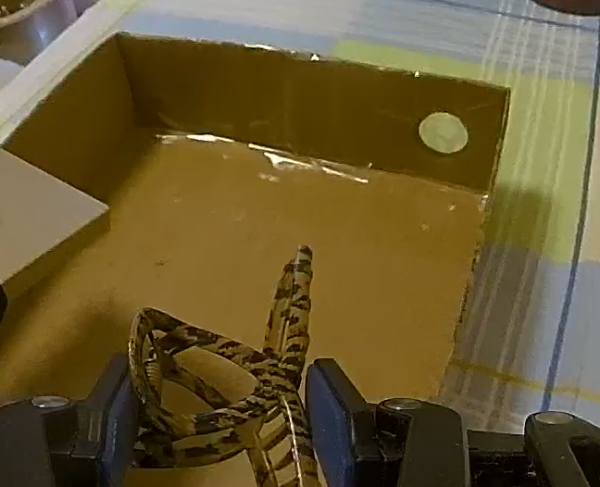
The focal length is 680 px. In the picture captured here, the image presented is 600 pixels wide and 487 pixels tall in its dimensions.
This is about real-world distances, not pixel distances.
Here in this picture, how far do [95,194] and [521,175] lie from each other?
22.6 cm

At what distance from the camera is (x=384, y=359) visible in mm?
283

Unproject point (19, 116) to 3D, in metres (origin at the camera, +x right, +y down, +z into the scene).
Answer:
(-0.184, -0.083, 0.425)

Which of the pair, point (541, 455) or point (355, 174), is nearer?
point (541, 455)

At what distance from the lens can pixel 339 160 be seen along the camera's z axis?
363 mm

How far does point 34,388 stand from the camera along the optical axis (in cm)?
28.1

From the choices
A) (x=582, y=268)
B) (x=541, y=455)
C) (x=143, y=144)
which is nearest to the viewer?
(x=541, y=455)

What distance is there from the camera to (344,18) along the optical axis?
472 mm

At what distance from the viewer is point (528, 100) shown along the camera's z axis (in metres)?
0.40

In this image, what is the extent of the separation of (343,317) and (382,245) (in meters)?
0.04

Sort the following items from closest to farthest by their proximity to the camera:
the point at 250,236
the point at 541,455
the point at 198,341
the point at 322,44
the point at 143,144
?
the point at 541,455
the point at 198,341
the point at 250,236
the point at 143,144
the point at 322,44

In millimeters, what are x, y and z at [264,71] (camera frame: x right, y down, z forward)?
(-17, -86, 342)

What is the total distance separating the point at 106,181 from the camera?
365mm

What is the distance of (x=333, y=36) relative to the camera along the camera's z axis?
17.96 inches

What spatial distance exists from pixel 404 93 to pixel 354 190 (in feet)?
0.19

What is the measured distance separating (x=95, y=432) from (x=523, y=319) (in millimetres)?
234

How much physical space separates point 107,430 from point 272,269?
0.22 meters

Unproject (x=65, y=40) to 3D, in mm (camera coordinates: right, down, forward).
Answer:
(-175, -153, 485)

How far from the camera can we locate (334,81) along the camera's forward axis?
33.2 centimetres

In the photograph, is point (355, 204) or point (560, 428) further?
point (355, 204)

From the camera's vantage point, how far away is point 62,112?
1.084 feet

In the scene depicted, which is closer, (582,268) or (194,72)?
(582,268)

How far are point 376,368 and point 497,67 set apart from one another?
235 mm
